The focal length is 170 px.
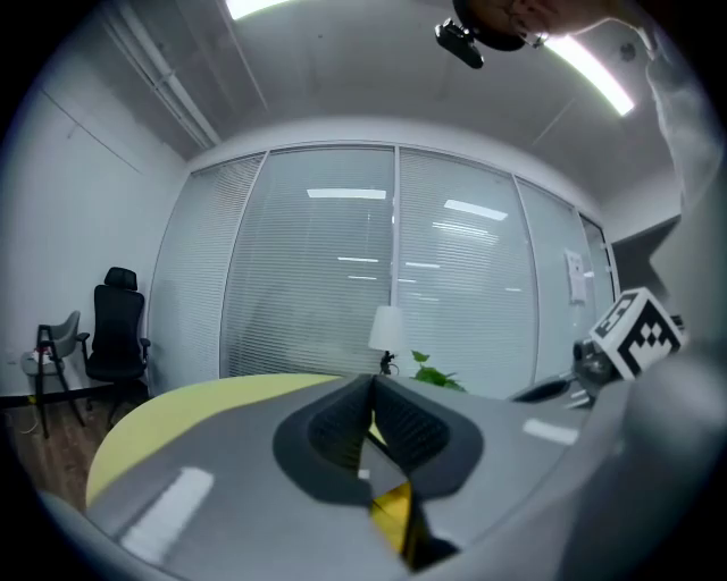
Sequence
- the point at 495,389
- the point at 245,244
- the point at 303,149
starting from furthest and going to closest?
1. the point at 303,149
2. the point at 245,244
3. the point at 495,389

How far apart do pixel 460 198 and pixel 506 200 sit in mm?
458

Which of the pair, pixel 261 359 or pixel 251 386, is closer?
pixel 251 386

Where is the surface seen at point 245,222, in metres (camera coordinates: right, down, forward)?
(-0.854, -0.477, 1.027)

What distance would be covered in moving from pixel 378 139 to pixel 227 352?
1.94 metres

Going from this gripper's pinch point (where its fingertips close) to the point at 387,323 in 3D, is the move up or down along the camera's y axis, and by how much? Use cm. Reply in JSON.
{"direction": "down", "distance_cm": 8.0}

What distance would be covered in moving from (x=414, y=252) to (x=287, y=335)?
34.54 inches

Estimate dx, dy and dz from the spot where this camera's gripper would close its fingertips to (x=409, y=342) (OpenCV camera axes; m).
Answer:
(0.230, 0.235, 0.791)

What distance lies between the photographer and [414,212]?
1.02 meters

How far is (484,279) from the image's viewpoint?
95.2 centimetres

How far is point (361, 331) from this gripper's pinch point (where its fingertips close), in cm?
82.2

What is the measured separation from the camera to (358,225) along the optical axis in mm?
1017

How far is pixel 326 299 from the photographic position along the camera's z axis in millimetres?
944

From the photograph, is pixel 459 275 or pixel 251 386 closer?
pixel 251 386

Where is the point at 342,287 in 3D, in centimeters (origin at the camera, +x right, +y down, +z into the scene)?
(-13.3, -1.2, 95.4)

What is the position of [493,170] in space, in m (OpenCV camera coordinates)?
(1.120, -1.050, 1.115)

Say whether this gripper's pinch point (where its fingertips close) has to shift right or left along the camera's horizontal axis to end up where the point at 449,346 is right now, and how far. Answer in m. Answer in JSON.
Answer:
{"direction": "right", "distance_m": 0.465}

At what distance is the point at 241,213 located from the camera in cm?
103.3

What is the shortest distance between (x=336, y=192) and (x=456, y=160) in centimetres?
102.8

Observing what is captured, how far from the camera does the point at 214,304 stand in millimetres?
927

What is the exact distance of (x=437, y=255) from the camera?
3.209ft

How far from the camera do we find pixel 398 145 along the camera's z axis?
111.1 cm

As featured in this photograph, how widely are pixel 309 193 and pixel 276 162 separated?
516 mm

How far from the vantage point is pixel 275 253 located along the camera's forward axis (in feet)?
3.24

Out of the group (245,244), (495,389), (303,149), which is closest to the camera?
(495,389)

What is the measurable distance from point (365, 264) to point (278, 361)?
753 millimetres

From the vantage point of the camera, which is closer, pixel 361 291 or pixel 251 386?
pixel 251 386
